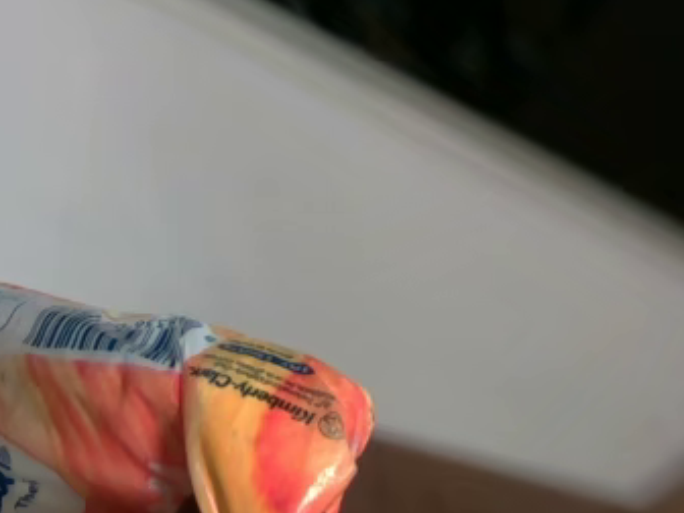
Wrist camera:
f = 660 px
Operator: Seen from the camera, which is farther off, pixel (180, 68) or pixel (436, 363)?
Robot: Pixel (436, 363)
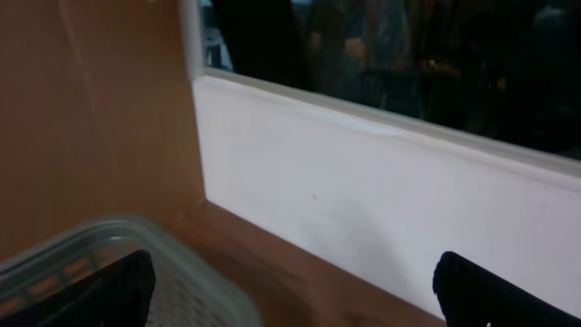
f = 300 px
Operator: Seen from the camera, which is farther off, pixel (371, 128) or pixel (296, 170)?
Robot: Pixel (296, 170)
